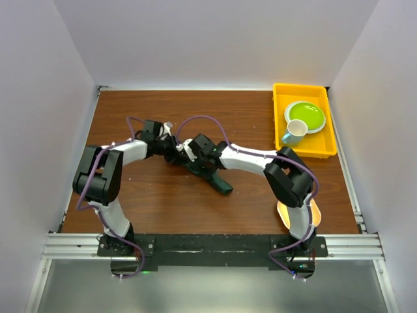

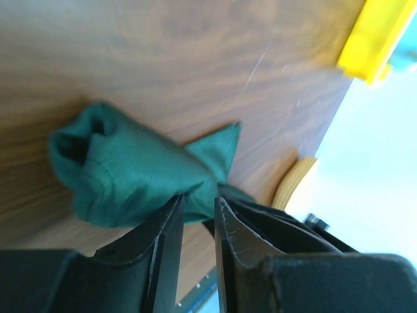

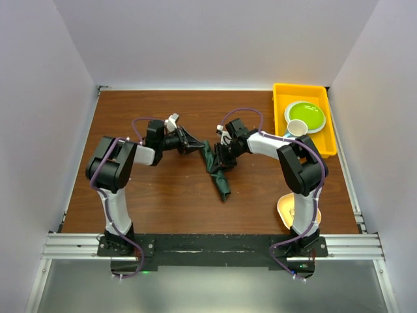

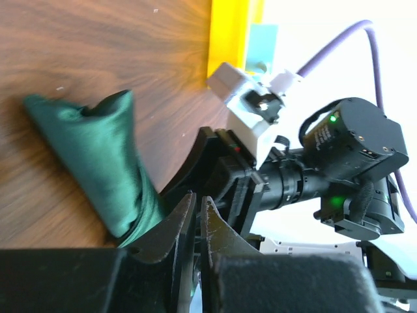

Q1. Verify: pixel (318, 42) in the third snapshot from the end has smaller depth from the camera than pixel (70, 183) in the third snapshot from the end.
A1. Nope

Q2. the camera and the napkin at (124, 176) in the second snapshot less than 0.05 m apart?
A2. Nope

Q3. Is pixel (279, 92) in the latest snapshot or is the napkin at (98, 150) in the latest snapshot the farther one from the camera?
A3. pixel (279, 92) in the latest snapshot

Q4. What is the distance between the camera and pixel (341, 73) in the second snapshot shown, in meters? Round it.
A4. 0.46 m from the camera.

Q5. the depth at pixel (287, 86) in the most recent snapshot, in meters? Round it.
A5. Maybe 0.16 m.

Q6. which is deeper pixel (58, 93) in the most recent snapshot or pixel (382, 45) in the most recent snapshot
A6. Pixel (382, 45) in the most recent snapshot is more distant.

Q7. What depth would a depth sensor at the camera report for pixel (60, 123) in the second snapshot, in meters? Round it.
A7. It's roughly 0.10 m from the lens.

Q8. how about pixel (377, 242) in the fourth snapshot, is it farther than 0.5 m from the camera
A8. Nope

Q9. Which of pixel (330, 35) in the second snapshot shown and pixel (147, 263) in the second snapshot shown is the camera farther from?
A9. Pixel (330, 35) in the second snapshot shown is the more distant one.

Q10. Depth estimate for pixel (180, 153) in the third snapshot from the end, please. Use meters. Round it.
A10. Around 0.13 m.

